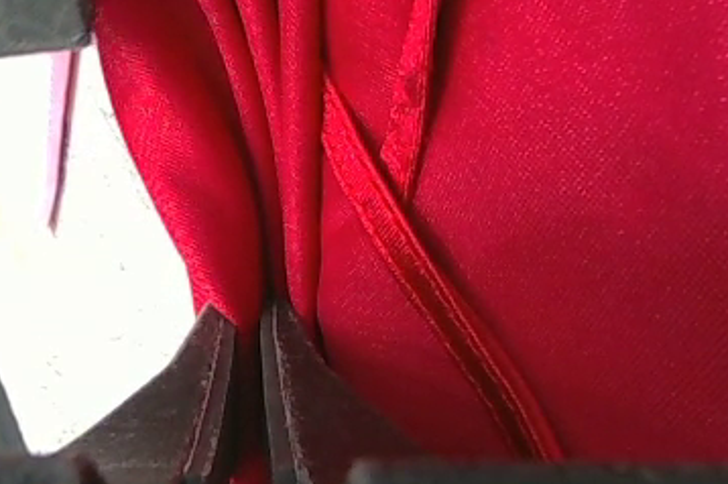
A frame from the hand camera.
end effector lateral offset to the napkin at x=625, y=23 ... 0.04 metres right.
